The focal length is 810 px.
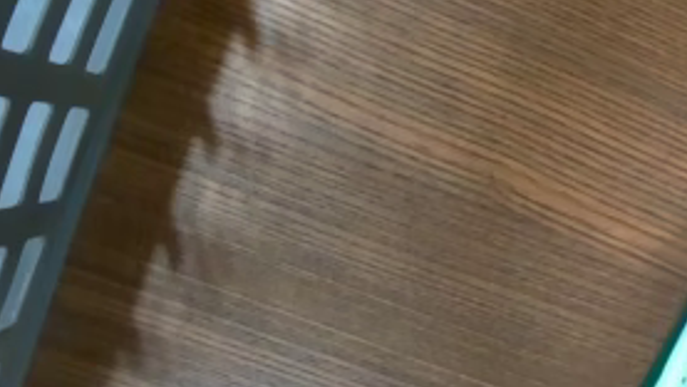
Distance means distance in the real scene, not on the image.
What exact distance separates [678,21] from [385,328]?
14.0 centimetres

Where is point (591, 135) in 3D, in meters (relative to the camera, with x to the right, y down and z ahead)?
(0.081, -0.019, 0.254)

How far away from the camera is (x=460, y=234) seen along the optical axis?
10.32 inches

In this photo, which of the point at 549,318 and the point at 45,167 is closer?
the point at 45,167

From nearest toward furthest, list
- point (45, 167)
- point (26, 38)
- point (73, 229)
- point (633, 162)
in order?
point (26, 38), point (45, 167), point (633, 162), point (73, 229)

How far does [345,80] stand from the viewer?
0.269 meters

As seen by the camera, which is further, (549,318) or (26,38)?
(549,318)

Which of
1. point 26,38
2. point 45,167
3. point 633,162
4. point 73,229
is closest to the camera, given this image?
point 26,38

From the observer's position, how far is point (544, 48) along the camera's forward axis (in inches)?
10.10

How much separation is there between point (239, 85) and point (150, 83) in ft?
0.098

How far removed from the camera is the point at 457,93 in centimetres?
26.2

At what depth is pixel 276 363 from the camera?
273mm

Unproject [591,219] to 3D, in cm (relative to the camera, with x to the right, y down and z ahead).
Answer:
(8.1, 0.9, 25.4)

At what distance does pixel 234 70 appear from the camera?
275 mm

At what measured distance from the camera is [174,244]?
0.279 metres

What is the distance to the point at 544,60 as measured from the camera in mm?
257

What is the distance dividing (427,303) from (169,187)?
93mm

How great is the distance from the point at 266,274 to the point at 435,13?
0.102 meters

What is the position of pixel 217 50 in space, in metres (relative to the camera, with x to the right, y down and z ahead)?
(-0.040, -0.047, 0.276)

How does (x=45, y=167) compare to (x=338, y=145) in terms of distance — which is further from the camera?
(x=338, y=145)

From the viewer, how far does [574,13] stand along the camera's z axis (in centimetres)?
25.5

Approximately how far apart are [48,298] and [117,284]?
2.1 centimetres
